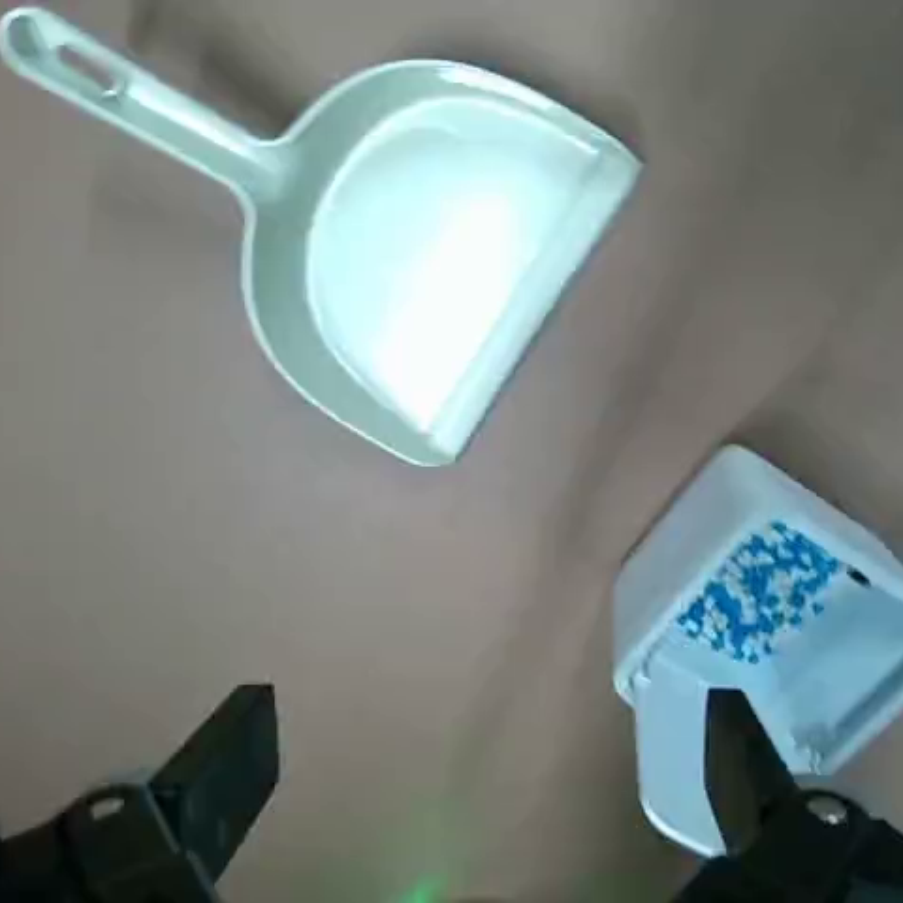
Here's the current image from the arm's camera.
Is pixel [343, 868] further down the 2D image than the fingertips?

yes

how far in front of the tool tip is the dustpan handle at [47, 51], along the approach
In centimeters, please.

~22.8 cm

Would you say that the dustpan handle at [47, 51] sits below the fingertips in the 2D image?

no

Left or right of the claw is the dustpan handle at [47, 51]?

left

